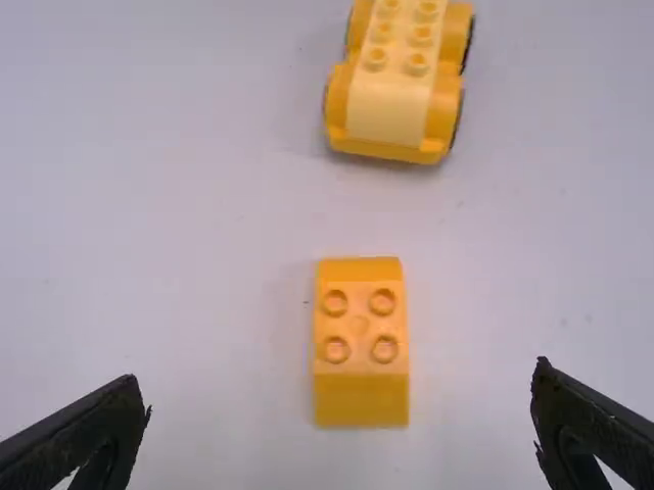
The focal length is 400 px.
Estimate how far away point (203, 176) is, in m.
0.190
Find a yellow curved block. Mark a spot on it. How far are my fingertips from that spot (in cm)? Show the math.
Where the fingertips would meet: at (337, 393), depth ≈ 9.5 cm
Yellow curved block: at (393, 96), depth ≈ 15.5 cm
Ahead = object depth − fingertip depth = 15.5 − 9.5 = 6.0 cm
Right of the fingertips ≈ 2.2 cm
Down from the fingertips ≈ -9.4 cm
Straight-line distance = √(ahead² + right² + down²) = √(6.0² + 2.2² + (-9.4)²) = 11.4 cm
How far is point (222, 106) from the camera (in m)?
0.207
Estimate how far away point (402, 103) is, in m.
0.155
